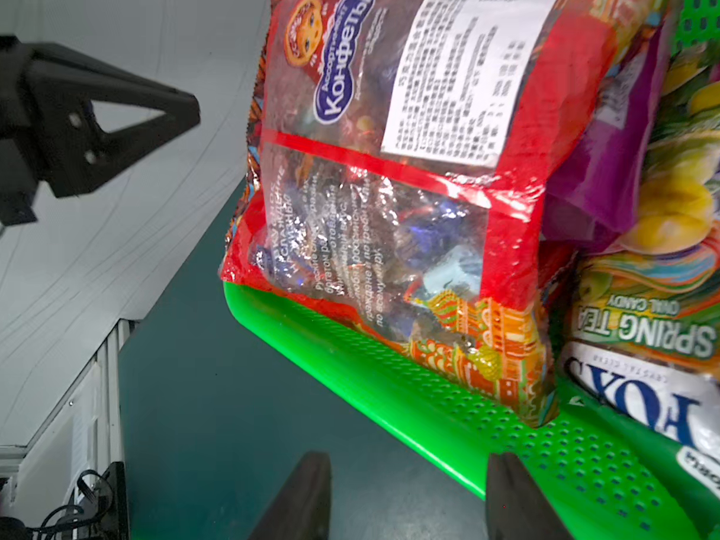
Relative to the camera, the surface at x=450, y=22 sits at a depth of 16.8 cm.
Ranking the surface at x=563, y=329 and the surface at x=639, y=223 by depth, the farther comes out as the surface at x=563, y=329.
Comparing the surface at x=86, y=446 and the surface at x=308, y=131, the more distant object is the surface at x=86, y=446.
Measured from the camera, the surface at x=356, y=109 is 19.5 cm away.
